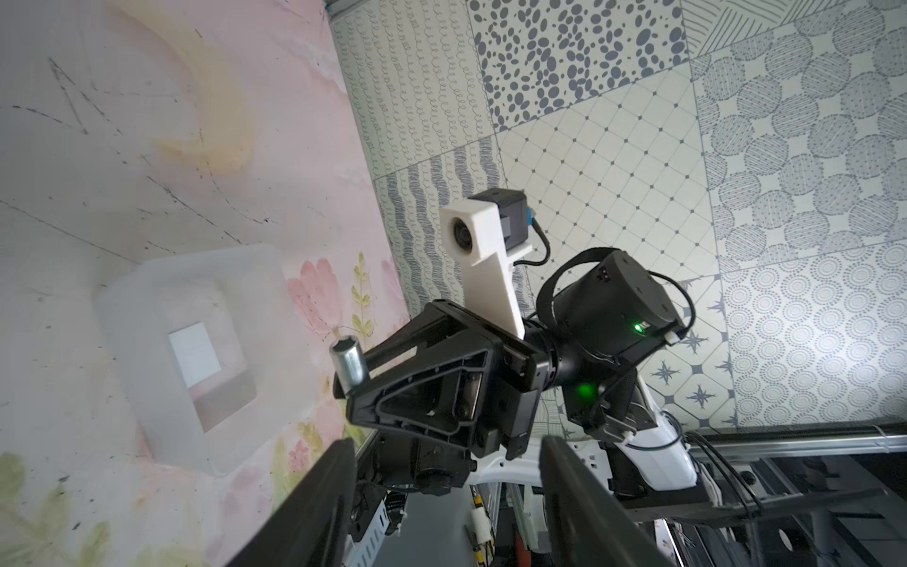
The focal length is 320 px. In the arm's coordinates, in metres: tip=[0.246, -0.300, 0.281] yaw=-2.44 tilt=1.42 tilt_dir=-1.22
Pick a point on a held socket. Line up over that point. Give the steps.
Held socket: at (349, 363)
Going straight down, the gripper lands at: (10, 510)
Offset right in the image ≈ 0.015 m
Offset up in the image ≈ 0.047 m
Image right, in the arm's axes = (cos(yaw), sin(yaw)) = (cos(-2.44), sin(-2.44)) = (-0.764, -0.645)
Image up, in the arm's axes = (-sin(yaw), cos(yaw)) = (0.645, -0.764)
Move = offset right * image right + offset up * image up = 0.015 * (-0.764, -0.645) + 0.047 * (0.645, -0.764) = (0.019, -0.046) m
New position = tip + move = (0.246, -0.300) + (0.019, -0.046) = (0.265, -0.346) m
Length of the move = sqrt(0.019^2 + (-0.046)^2) = 0.050 m
Lined up already (within 0.02 m)? 0.050 >= 0.02, so no
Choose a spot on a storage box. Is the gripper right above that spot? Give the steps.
Storage box: at (142, 373)
Going straight down, the gripper lands at: (10, 510)
Offset right in the image ≈ 0.007 m
Offset up in the image ≈ 0.072 m
Image right, in the arm's axes = (cos(yaw), sin(yaw)) = (cos(-2.44), sin(-2.44)) = (-0.764, -0.645)
Image up, in the arm's axes = (-sin(yaw), cos(yaw)) = (0.645, -0.764)
Move = offset right * image right + offset up * image up = 0.007 * (-0.764, -0.645) + 0.072 * (0.645, -0.764) = (0.041, -0.060) m
New position = tip + move = (0.246, -0.300) + (0.041, -0.060) = (0.287, -0.360) m
Length of the move = sqrt(0.041^2 + (-0.060)^2) = 0.073 m
Lined up (within 0.02 m)? 0.073 >= 0.02, so no
